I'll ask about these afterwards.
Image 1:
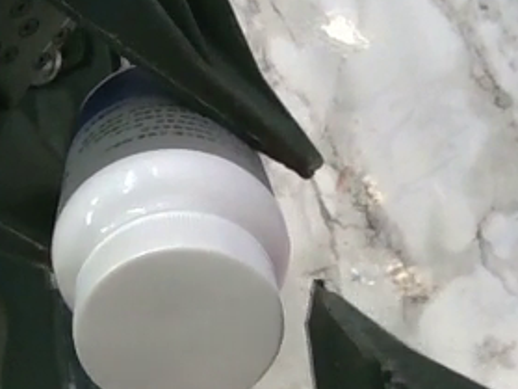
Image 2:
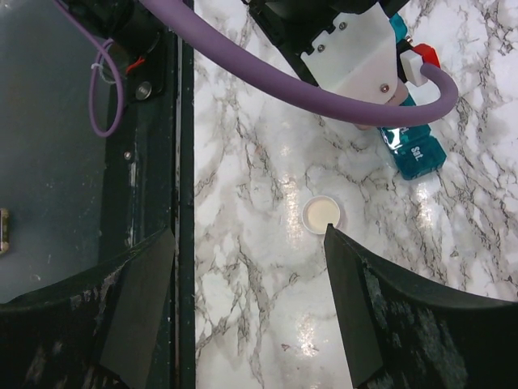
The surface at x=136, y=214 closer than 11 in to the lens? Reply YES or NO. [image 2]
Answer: NO
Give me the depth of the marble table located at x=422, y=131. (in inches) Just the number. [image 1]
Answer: 13.9
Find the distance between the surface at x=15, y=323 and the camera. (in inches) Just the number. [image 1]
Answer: 17.9
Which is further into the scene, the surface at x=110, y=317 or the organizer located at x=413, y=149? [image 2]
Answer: organizer located at x=413, y=149
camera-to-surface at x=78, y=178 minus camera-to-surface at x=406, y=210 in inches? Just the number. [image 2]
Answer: 7.6
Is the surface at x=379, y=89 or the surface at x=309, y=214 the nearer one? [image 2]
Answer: surface at x=379, y=89
